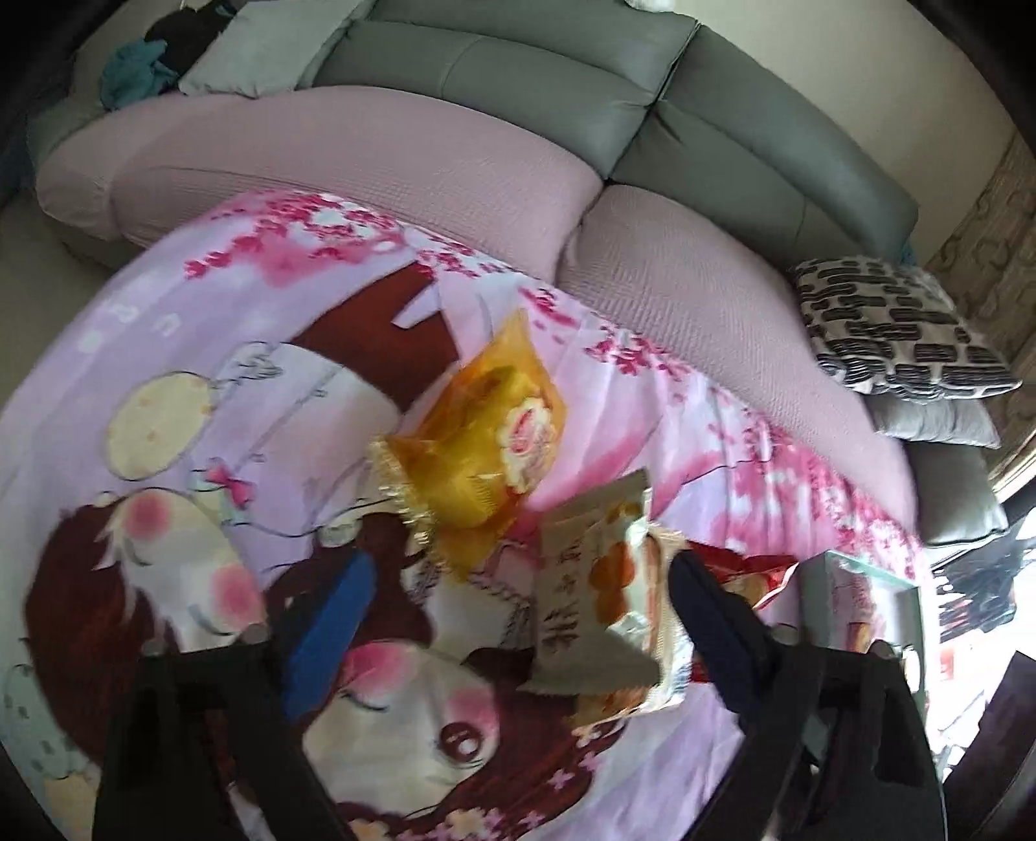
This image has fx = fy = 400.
Prompt: What's the yellow snack pack at (458,480)'s width? Round it.
Response: Maybe 6 cm.

Prompt: I want to know how far the yellow snack pack at (458,480) is from the camera. Round it.
Response: Its depth is about 14 cm.

Prompt: What is the distance between the camera and the pink printed cloth? Round it.
Response: About 13 cm.

